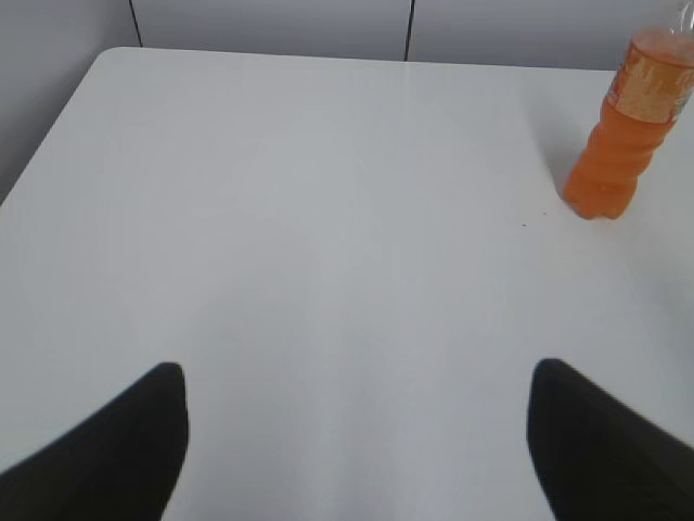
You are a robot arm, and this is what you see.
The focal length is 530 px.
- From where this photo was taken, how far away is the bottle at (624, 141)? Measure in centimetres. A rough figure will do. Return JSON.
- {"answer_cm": 44}
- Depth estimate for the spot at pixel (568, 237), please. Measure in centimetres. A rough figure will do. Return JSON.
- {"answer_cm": 48}
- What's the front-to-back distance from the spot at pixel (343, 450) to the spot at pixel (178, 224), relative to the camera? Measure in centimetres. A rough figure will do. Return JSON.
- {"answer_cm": 14}
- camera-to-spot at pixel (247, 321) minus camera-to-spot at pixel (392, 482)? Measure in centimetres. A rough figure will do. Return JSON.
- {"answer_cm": 8}
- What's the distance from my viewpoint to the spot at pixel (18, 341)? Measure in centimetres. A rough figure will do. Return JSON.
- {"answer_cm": 39}
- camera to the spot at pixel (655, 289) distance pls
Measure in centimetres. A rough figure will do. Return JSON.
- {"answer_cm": 44}
